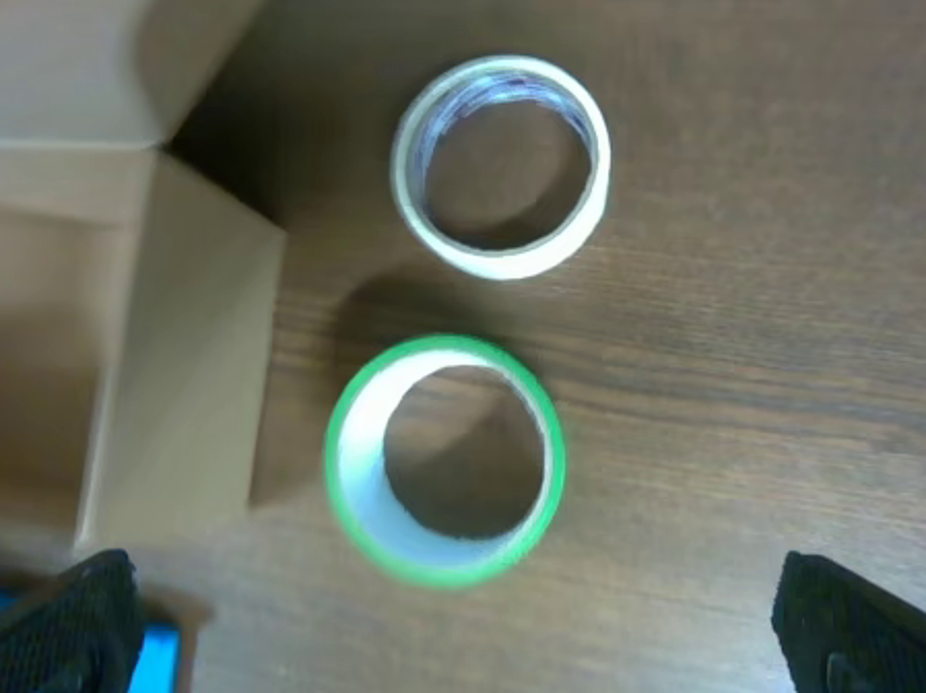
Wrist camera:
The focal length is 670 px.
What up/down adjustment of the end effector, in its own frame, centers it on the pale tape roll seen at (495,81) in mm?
Go 53 millimeters up.
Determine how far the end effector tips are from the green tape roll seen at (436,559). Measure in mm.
It's 167 millimeters.
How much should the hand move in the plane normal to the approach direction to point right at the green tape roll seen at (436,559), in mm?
Move the gripper 11 millimeters left and 110 millimeters down.
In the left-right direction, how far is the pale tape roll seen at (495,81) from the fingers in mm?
From here, 12 millimeters right.
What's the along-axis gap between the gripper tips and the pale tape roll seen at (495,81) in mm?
242 millimeters along the approach axis.
